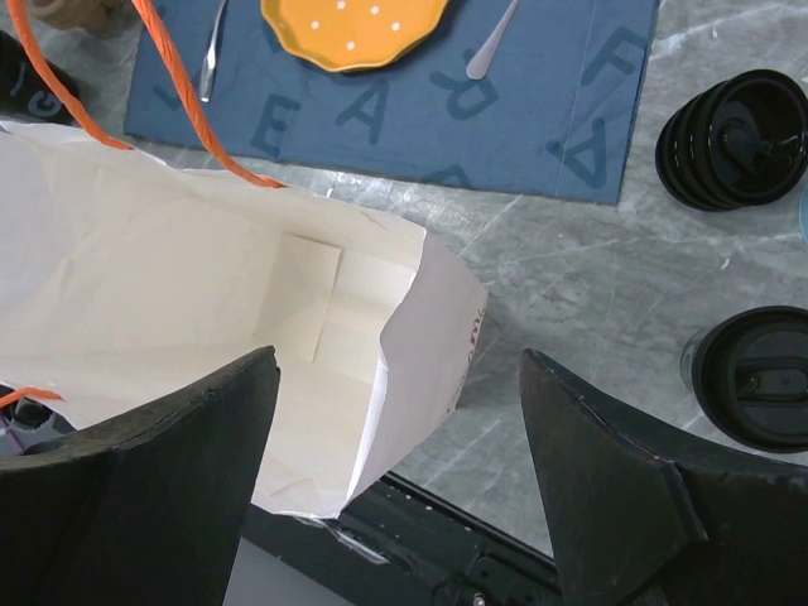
**To tow the paper bag at pixel (147, 272) toward the nearer side edge of the picture, do you pull it right?**
no

**Which side of centre would the paper bag at pixel (147, 272) appear on in a copy of this photo wrongly mirrored left-to-right once, left or right?**
right

